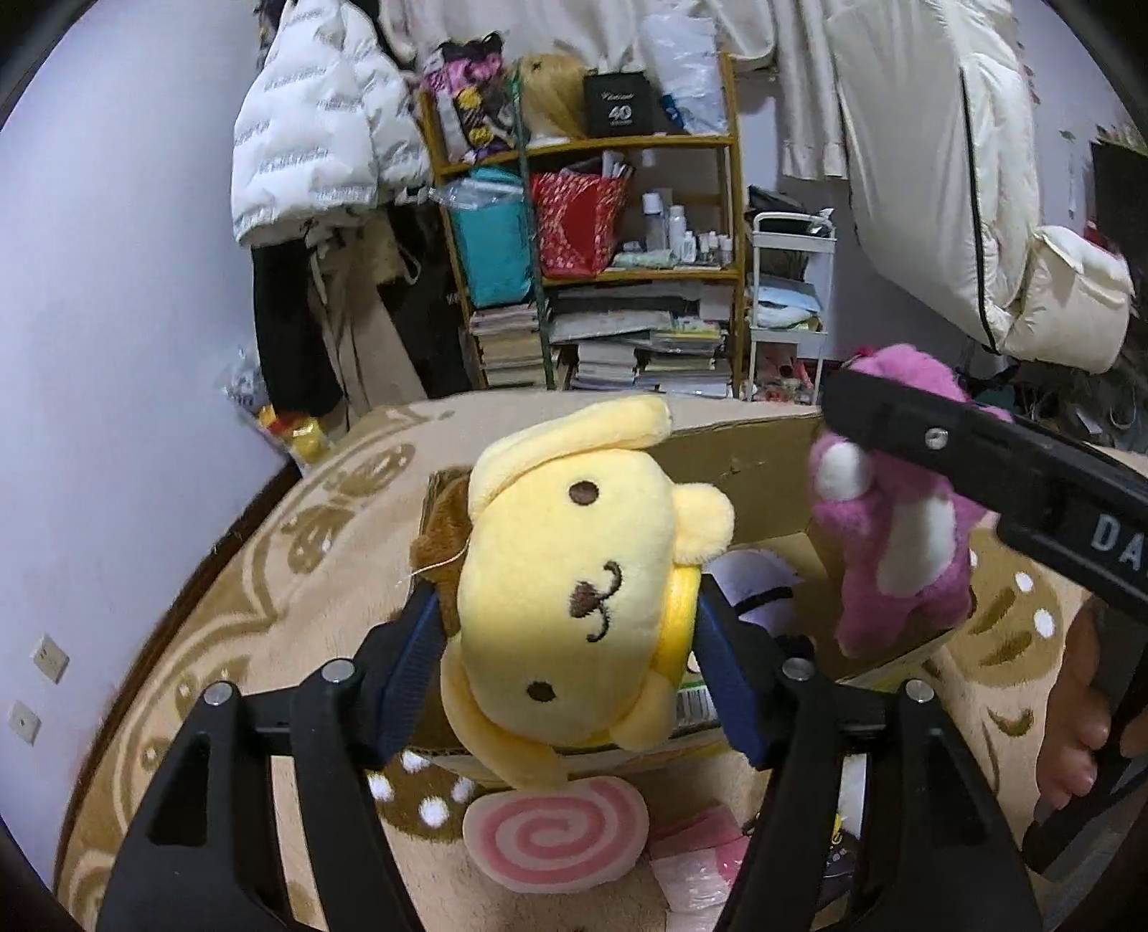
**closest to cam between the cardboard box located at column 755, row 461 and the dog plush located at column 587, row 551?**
the dog plush

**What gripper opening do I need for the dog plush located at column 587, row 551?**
5.6 cm

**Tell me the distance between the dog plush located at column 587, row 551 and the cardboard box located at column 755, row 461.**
18.3 cm

